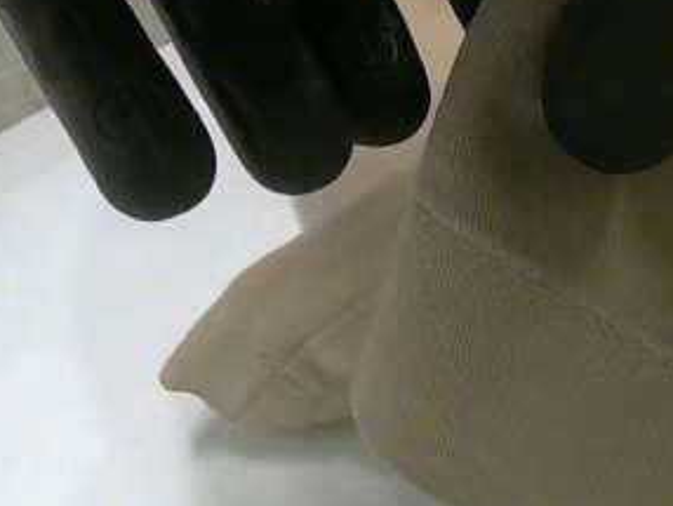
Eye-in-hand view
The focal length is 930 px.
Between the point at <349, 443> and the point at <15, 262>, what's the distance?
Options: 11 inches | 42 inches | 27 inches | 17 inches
11 inches
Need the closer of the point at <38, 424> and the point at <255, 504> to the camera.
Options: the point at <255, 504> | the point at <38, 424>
the point at <255, 504>
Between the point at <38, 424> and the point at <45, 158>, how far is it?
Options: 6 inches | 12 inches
12 inches
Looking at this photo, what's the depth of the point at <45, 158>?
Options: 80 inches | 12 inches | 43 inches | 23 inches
23 inches
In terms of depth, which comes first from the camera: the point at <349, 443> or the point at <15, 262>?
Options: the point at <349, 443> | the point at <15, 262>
the point at <349, 443>
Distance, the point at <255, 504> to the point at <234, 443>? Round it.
1 inch.
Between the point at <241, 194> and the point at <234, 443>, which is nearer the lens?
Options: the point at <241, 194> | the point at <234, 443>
the point at <234, 443>
